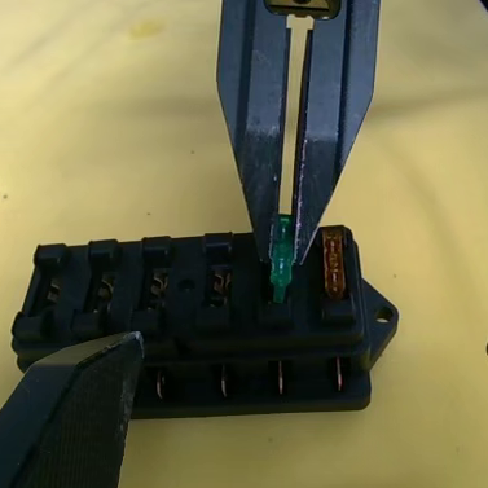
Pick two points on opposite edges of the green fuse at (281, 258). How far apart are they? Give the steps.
Physical size ~ 2.2 cm
Endpoints: (279, 302), (284, 215)
Apparent size = sqrt((284 - 279)**2 + (302 - 215)**2) = 87 px
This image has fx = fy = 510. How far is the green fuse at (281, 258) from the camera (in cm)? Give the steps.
Depth = focal length * physical size / apparent size = 510 * 2.2 / 87 = 12.9 cm
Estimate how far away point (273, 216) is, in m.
0.123
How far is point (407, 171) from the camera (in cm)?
19.1
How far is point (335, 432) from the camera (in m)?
0.138
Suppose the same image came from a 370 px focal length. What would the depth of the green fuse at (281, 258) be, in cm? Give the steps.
Depth = focal length * physical size / apparent size = 370 * 2.2 / 87 = 9.4 cm
